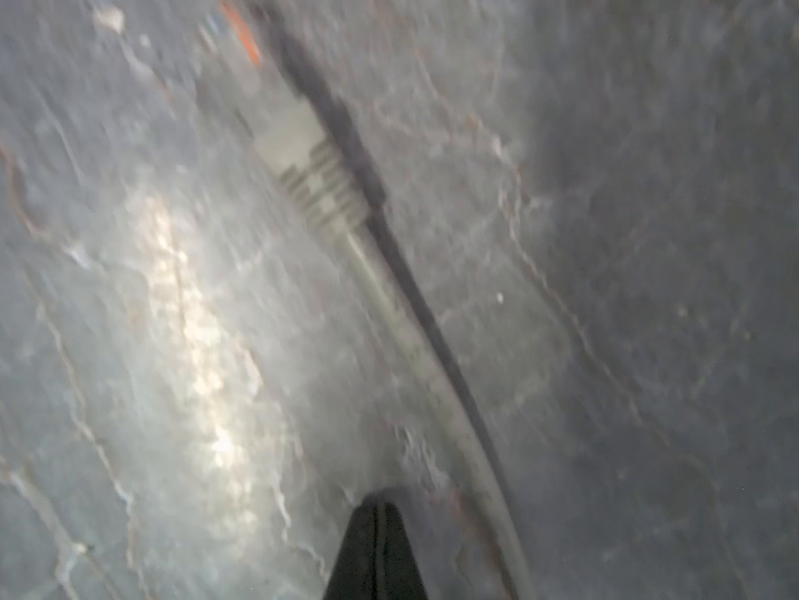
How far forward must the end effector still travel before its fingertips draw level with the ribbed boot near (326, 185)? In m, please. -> 0.015 m more.
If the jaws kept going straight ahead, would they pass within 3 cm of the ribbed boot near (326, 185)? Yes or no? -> no
